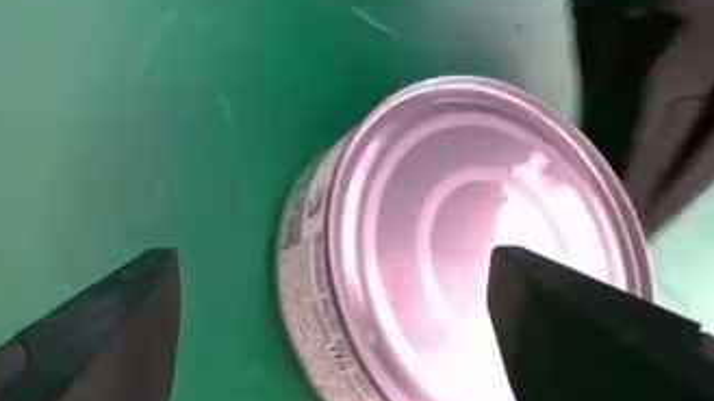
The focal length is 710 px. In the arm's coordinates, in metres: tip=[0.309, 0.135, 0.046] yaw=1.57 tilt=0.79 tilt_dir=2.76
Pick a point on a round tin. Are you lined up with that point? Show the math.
Round tin: at (465, 174)
Spot straight below the gripper: (234, 322)
Gap right in the picture ≈ 0.044 m
Gap up in the picture ≈ 0.031 m
Picture right, in the arm's axes = (cos(yaw), sin(yaw)) = (cos(1.57), sin(1.57)) = (0.001, 1.000)
Picture up, in the arm's axes = (-sin(yaw), cos(yaw)) = (-1.000, 0.001)
Move = gap right × picture right + gap up × picture up = 0.044 × (0.001, 1.000) + 0.031 × (-1.000, 0.001) = (-0.031, 0.044) m
Goal = tip + move = (0.309, 0.135) + (-0.031, 0.044) = (0.278, 0.179) m
Length of the move = √((-0.031)² + 0.044²) = 0.054 m
Lined up (within 0.02 m)? 0.054 ≥ 0.02, so no
